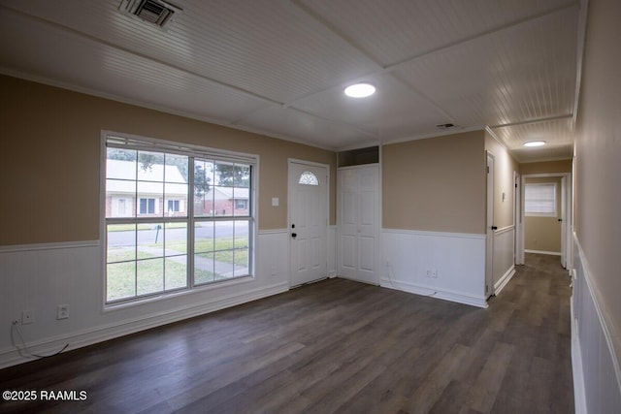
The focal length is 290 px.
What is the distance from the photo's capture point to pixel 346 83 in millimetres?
2689

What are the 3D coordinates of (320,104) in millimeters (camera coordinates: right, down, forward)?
(113, -1143, 3258)

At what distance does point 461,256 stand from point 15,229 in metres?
5.00

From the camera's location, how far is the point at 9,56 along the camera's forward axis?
225 centimetres

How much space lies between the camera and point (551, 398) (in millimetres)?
2129

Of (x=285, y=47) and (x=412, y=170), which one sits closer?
(x=285, y=47)

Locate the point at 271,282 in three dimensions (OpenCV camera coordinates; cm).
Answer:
(-61, 117, 455)

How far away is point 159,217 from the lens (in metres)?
3.44

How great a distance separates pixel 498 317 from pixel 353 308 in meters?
1.76

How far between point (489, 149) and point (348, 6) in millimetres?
3512

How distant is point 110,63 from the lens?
2.37 m

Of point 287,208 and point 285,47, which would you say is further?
point 287,208

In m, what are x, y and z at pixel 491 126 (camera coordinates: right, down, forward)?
(2.46, -1.09, 3.99)

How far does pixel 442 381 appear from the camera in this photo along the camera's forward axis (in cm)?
231

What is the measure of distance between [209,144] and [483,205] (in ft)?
12.3

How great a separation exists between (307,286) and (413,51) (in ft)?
12.8

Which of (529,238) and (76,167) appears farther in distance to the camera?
(529,238)

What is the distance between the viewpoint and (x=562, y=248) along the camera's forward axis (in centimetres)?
670

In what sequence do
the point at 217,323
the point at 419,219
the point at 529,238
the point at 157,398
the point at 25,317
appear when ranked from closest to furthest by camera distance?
the point at 157,398 → the point at 25,317 → the point at 217,323 → the point at 419,219 → the point at 529,238

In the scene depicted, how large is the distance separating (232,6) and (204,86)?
1284mm

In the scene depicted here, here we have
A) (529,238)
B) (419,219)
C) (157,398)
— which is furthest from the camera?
(529,238)

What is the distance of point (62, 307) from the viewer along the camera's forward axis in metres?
2.75

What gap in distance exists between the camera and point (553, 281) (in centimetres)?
530
